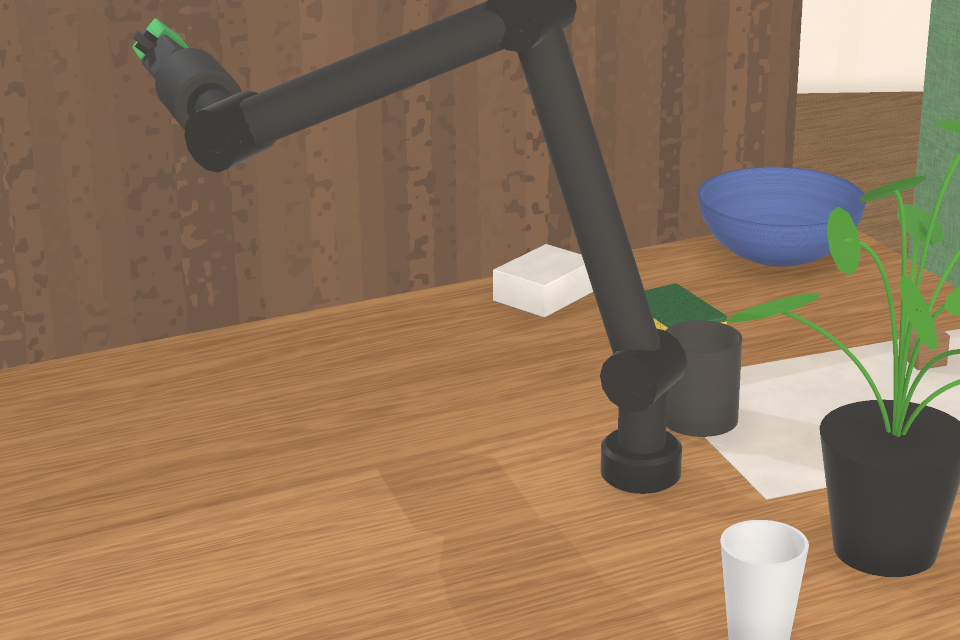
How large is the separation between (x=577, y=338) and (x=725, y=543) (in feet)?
1.88

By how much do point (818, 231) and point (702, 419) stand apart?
40.6cm

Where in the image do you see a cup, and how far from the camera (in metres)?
(762,578), 1.455 metres

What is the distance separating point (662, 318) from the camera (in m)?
1.98

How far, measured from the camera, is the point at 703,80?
2331 millimetres

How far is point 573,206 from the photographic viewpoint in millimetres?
1665

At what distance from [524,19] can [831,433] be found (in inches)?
17.11

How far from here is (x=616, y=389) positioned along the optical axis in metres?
1.70

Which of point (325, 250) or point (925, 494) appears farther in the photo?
point (325, 250)

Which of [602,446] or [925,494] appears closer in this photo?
[925,494]

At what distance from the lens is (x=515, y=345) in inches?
79.54

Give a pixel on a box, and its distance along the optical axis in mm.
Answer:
(542, 281), 2078 mm

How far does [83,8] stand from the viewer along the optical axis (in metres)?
1.98

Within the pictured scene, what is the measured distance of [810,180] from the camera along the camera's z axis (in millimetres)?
2291

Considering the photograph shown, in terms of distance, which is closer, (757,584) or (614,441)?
(757,584)

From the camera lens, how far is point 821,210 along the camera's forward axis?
7.480 feet

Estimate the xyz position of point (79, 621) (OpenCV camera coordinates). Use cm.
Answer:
(-32.7, 24.7, 155.3)

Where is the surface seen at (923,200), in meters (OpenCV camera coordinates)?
(0.562, -0.151, 2.405)

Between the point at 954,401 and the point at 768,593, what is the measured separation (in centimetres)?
51.1
